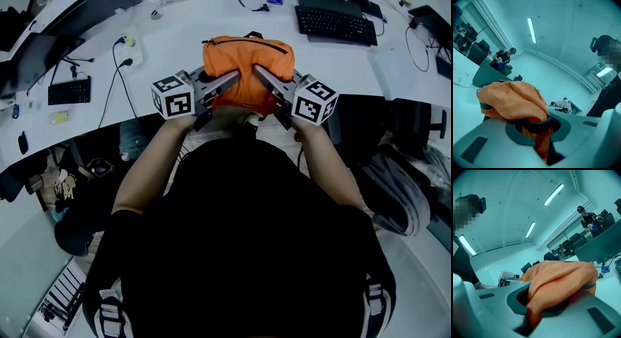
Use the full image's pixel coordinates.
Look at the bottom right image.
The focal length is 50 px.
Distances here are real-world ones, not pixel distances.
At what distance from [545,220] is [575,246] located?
2.846m

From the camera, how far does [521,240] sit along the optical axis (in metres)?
3.860

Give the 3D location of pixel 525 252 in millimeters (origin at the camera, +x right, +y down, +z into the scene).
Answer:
(-841, -88, 3751)

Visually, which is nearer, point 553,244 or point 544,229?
point 544,229

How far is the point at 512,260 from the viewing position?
3.022m

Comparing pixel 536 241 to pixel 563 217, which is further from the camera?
pixel 536 241

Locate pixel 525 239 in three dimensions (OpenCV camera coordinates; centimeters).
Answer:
(-97.6, -122.8, 414.0)

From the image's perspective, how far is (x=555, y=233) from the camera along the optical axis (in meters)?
3.055

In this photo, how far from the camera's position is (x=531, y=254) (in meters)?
3.874

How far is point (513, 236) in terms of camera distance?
3.180m

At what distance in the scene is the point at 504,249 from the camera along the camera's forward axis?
3.163 meters

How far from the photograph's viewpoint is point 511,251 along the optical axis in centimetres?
328.9

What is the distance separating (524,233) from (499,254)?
2.251 metres

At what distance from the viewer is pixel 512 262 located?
2971 millimetres

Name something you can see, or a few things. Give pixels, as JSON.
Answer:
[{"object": "orange backpack", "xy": [561, 280]}]

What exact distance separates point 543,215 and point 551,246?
2460 millimetres

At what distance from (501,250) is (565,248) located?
157.27 inches

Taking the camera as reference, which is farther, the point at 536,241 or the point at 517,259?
the point at 536,241
